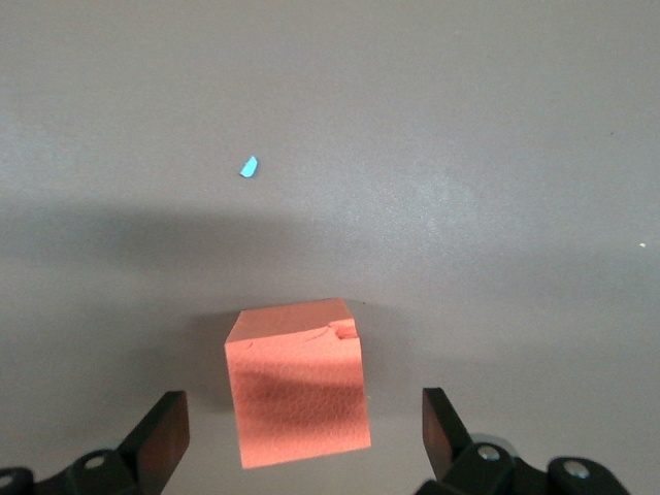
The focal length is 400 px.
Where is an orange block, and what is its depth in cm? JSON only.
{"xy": [294, 356], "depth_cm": 18.1}
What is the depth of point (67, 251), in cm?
21.8
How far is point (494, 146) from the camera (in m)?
0.234
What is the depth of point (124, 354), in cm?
22.5
